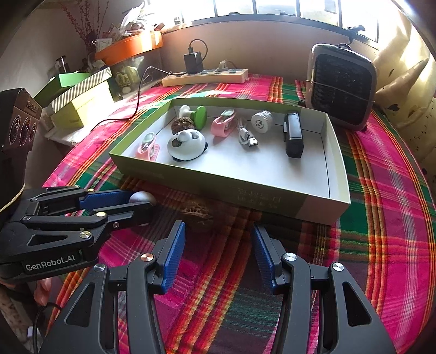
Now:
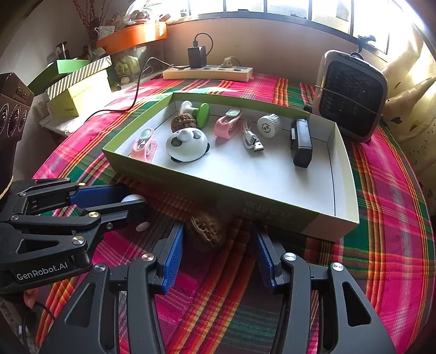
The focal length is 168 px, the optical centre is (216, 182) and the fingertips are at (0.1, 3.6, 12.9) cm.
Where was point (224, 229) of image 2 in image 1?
[221, 218]
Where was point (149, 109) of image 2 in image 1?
[150, 115]
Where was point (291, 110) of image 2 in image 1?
[284, 105]
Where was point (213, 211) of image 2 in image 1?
[212, 202]
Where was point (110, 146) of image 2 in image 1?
[116, 150]
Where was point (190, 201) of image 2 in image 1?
[190, 194]
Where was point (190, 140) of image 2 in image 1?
[188, 140]
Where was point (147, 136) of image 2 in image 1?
[149, 140]
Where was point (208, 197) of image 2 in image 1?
[207, 188]
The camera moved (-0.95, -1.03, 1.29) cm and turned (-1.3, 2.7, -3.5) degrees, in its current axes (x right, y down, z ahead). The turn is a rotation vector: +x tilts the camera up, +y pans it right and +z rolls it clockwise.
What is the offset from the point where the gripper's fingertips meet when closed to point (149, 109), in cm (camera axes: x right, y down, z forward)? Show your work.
Match in image 1: (150, 115)
Lens distortion: too large to triangulate
Estimated depth ~ 19.3 cm
Right of the camera ~ -8.8 cm
Down from the camera ~ -9.6 cm
Offset = (right, down, depth) - fingertips = (-8.8, -9.6, 19.3) - (0.1, 3.6, 12.9) = (-8.9, -13.2, 6.4) cm
Would closing now pinch that exact spot? no
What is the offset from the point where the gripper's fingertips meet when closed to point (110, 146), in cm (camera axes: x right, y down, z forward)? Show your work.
Match in image 1: (116, 150)
Lens distortion: too large to triangulate
Estimated depth ~ 15.2 cm
Right of the camera ~ -11.5 cm
Down from the camera ~ -3.9 cm
Offset = (right, down, depth) - fingertips = (-11.5, -3.9, 15.2) - (0.1, 3.6, 12.9) = (-11.6, -7.5, 2.3) cm
Would closing now pinch that exact spot? no
